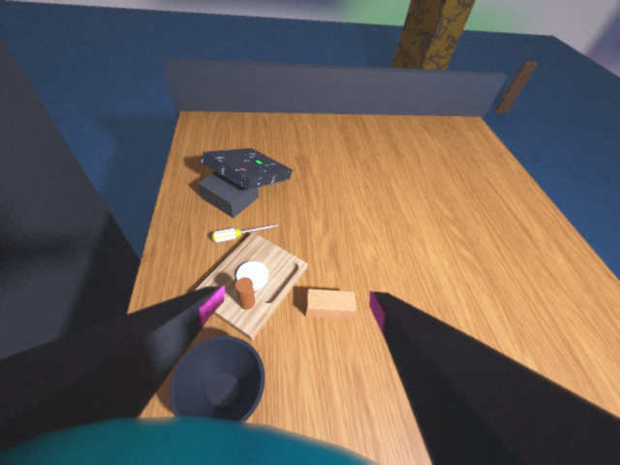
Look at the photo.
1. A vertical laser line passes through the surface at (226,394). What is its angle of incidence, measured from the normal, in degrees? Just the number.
0
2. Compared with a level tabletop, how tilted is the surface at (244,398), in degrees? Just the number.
51
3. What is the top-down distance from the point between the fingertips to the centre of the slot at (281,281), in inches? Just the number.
6.7
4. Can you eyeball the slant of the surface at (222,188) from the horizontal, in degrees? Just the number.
0
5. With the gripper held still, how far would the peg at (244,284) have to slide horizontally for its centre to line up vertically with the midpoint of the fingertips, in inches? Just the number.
5.7
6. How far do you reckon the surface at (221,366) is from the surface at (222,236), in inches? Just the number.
8.5
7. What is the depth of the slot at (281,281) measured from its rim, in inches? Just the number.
0.4
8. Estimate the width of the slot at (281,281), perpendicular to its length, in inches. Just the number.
0.8
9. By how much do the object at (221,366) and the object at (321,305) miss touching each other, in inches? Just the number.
3.7
